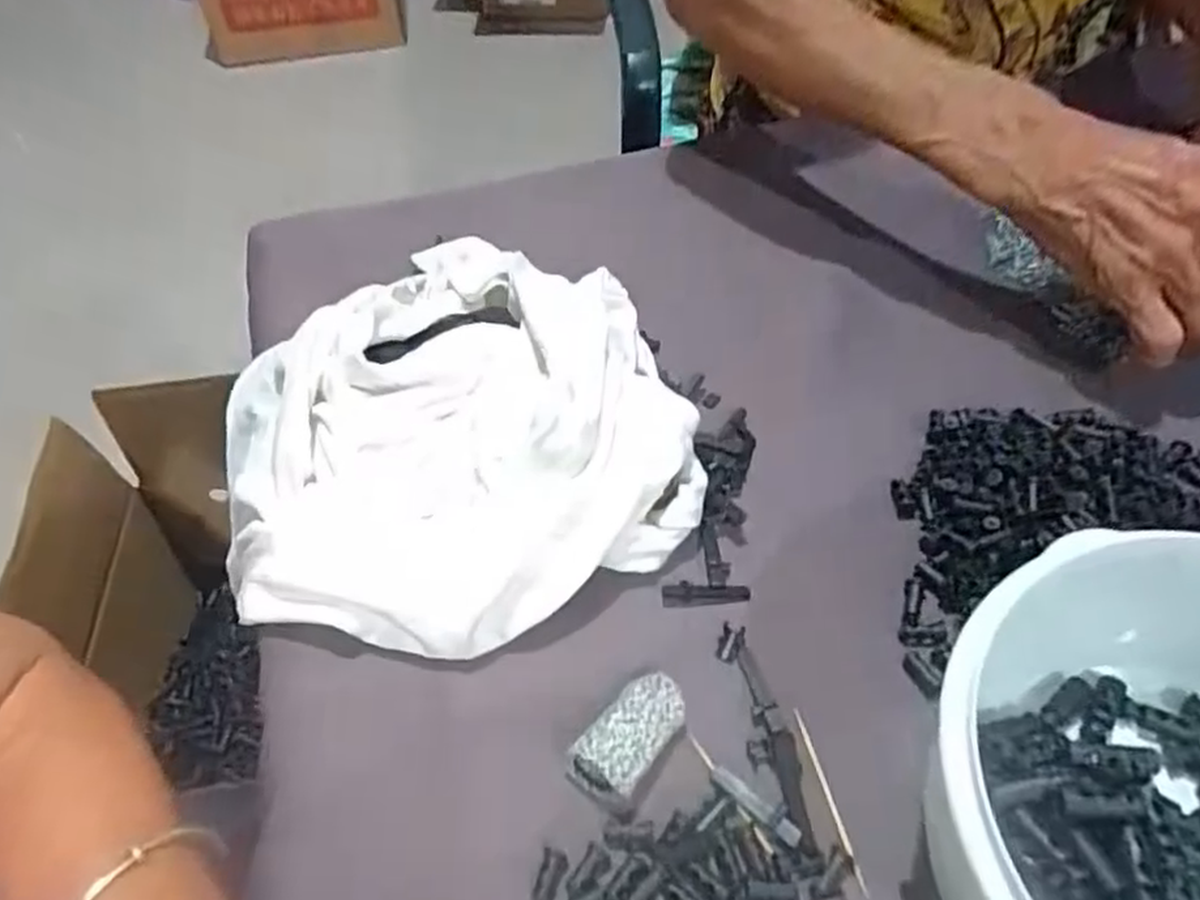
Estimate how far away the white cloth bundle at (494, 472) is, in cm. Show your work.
Endpoints: (225, 472), (706, 472)
Real span ≈ 21.4 cm
Apparent span = 706 − 225 = 481 px
Focal length ≈ 810 px
Depth = focal length × real span / apparent span = 810 × 21.4 / 481 = 36.0 cm
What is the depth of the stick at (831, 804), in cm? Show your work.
Endpoints: (793, 712), (867, 897)
Real span ≈ 6.7 cm
Apparent span = √((867 − 793)² + (897 − 712)²) = 199 px
Depth = focal length × real span / apparent span = 810 × 6.7 / 199 = 27.3 cm
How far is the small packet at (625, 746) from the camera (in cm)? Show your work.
Endpoints: (677, 684), (583, 790)
Real span ≈ 5.1 cm
Apparent span = √((677 − 583)² + (790 − 684)²) = 142 px
Depth = focal length × real span / apparent span = 810 × 5.1 / 142 = 29.1 cm
